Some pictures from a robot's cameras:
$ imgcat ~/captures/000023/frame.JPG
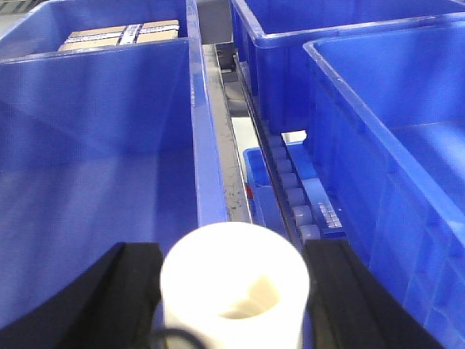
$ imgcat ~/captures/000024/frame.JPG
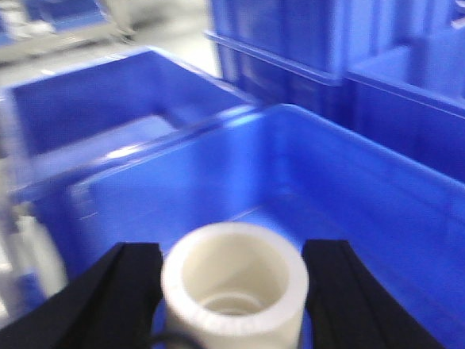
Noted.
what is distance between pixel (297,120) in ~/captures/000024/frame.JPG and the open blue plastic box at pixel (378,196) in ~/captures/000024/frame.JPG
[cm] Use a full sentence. The direct distance between pixel (297,120) in ~/captures/000024/frame.JPG and the open blue plastic box at pixel (378,196) in ~/captures/000024/frame.JPG works out to 15.6 cm.
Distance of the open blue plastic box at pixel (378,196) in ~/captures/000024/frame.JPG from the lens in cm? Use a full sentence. Along the camera's viewing axis, the open blue plastic box at pixel (378,196) in ~/captures/000024/frame.JPG is 47.4 cm out.
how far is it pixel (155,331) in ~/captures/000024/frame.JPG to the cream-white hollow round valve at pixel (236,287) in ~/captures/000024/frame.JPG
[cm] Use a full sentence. Measured point to point, pixel (155,331) in ~/captures/000024/frame.JPG and the cream-white hollow round valve at pixel (236,287) in ~/captures/000024/frame.JPG are 3.1 cm apart.
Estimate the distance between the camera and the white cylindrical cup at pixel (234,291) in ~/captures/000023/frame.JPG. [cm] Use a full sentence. Looking through the camera, the white cylindrical cup at pixel (234,291) in ~/captures/000023/frame.JPG is about 9.7 cm away.
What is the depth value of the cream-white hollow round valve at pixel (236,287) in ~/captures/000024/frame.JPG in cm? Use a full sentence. The cream-white hollow round valve at pixel (236,287) in ~/captures/000024/frame.JPG sits 12.2 cm from the camera.
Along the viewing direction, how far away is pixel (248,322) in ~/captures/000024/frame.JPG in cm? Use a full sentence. Pixel (248,322) in ~/captures/000024/frame.JPG has a depth from the camera of 9.2 cm.
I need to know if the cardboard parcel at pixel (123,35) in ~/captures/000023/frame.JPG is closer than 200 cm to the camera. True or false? true
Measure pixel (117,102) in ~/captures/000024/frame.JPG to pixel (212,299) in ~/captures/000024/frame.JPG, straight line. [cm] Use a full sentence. The Euclidean distance from pixel (117,102) in ~/captures/000024/frame.JPG to pixel (212,299) in ~/captures/000024/frame.JPG measures 86.3 cm.
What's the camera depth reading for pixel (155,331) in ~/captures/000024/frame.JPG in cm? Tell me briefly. Pixel (155,331) in ~/captures/000024/frame.JPG lies at roughly 9.8 cm from the camera.
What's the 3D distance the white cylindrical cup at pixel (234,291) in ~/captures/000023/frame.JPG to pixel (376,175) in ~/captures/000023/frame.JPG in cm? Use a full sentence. As the crow flies, the white cylindrical cup at pixel (234,291) in ~/captures/000023/frame.JPG to pixel (376,175) in ~/captures/000023/frame.JPG is 29.7 cm.
